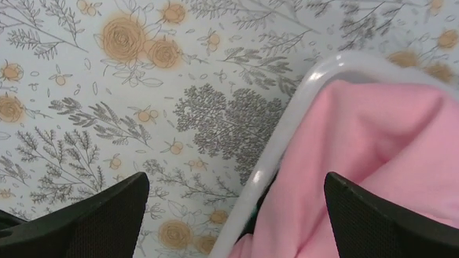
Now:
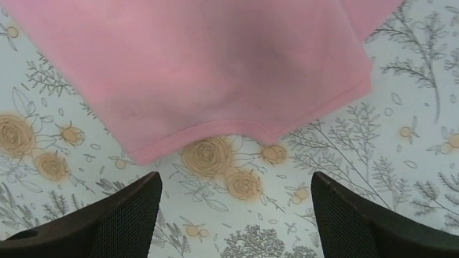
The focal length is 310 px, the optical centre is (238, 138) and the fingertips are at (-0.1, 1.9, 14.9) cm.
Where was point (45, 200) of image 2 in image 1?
[17, 142]
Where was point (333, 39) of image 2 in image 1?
out of view
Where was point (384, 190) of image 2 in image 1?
[279, 5]
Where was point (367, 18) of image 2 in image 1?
out of view
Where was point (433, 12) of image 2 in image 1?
out of view
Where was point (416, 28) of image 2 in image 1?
out of view
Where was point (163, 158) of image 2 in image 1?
[90, 58]
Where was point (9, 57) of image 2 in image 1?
out of view
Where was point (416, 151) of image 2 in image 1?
out of view
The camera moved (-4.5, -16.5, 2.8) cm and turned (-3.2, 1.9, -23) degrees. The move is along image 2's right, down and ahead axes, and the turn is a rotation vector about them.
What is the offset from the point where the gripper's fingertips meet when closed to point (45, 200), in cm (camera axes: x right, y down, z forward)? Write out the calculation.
In image 1: (17, 142)
Lens distortion: small
With the camera's turn undone = (17, 142) rotated by (3.2, -1.9, 23) degrees = (19, 33)
Shift in y = 33 - 200 = -167 px
Pixels from centre = 33 - 138 = -105 px
Depth = (focal length * move down - pixels from centre * move ahead) / shift = (310 * (-16.5) - (-105) * 2.8) / (-167) = (-5115 - (-294)) / (-167) = -4821 / (-167) = 28.9 cm
Right of the camera ~ -18.2 cm
Down from the camera ~ 5.8 cm
Offset = (right, down, depth) - fingertips = (-18.2, 5.8, 28.9) - (-0.1, 1.9, 14.9) = (-18.1, 3.9, 14.0) cm
Between the fingers? no
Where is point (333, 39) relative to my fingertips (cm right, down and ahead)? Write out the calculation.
In image 1: out of view, so can't triangulate
Depth by eye ~ 22.7 cm
Right of the camera = (x - centre x) * depth / focal length = (333 - 238) * 22.7 / 310 = 7.0 cm
Down from the camera = (y - centre y) * depth / focal length = (39 - 138) * 22.7 / 310 = -7.2 cm
Offset = (right, down, depth) - fingertips = (7.0, -7.2, 22.7) - (-0.1, 1.9, 14.9) = (7.1, -9.1, 7.8) cm
Between the fingers? no
